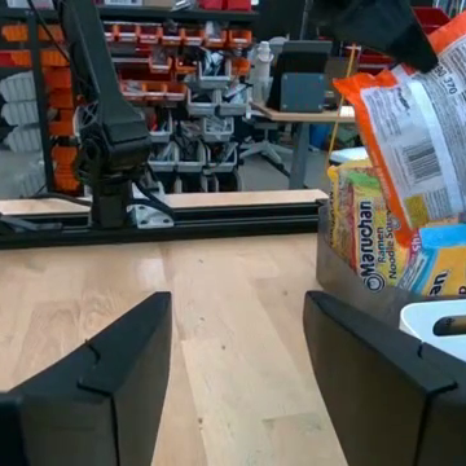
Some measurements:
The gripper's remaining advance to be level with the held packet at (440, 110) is 22.5 centimetres.
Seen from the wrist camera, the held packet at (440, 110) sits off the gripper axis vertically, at 3.4 centimetres up.
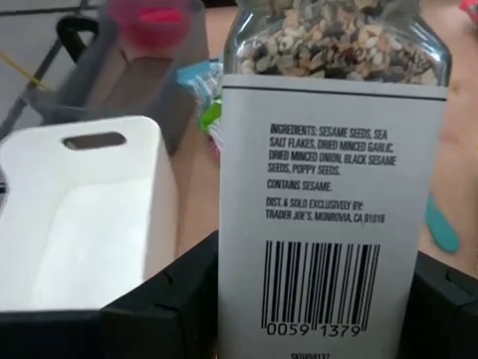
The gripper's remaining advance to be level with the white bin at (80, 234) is 17.2 centimetres.
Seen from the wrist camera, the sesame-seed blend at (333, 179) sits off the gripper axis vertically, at 3.4 centimetres up.
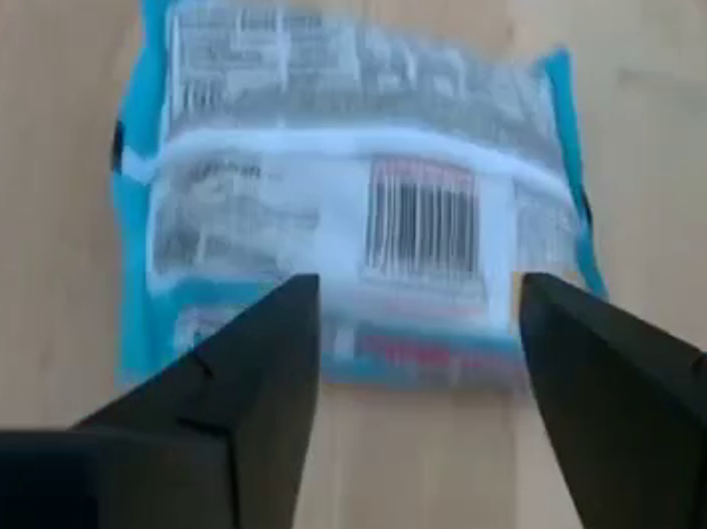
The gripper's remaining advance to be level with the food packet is 5.1 centimetres.
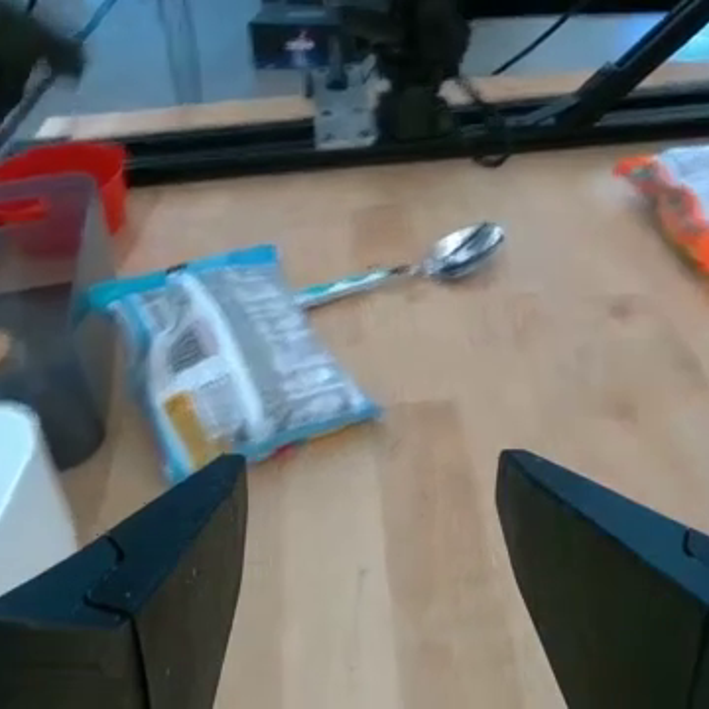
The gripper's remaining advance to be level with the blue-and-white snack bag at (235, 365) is 21.4 centimetres.
